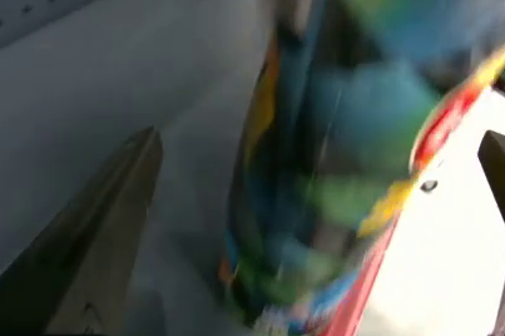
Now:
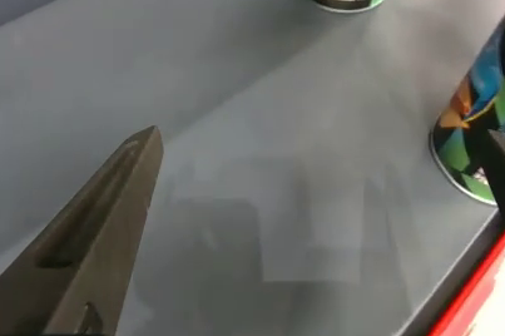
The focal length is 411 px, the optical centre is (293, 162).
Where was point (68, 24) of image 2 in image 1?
out of view
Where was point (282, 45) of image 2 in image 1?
[53, 200]
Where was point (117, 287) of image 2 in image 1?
on the gripper
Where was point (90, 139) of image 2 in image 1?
out of view
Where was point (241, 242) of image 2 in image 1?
out of view
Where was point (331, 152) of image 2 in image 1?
hidden
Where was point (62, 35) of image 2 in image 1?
out of view
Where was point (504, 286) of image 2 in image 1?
out of view
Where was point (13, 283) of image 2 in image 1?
on the gripper
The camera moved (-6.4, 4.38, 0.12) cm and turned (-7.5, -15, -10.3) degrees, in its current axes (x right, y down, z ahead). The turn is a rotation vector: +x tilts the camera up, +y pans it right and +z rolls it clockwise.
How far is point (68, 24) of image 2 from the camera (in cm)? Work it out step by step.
In image 1: out of view, so can't triangulate
Depth by eye: about 25.8 cm
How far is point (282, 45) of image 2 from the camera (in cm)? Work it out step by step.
In image 1: (53, 200)
Lens distortion: small
Corrected for the turn = (53, 200) rotated by (7.5, 15, 10.3) degrees = (182, 115)
Disparity in x = 182 - 282 = -100 px
Pixels from centre = 182 - 293 = -111 px
Depth = (focal length * move right - pixels from centre * move ahead) / disparity = (411 * (-6.4) - (-111) * 0.12) / (-100) = (-2630.4 - (-13.32)) / (-100) = -2617.08 / (-100) = 26.2 cm
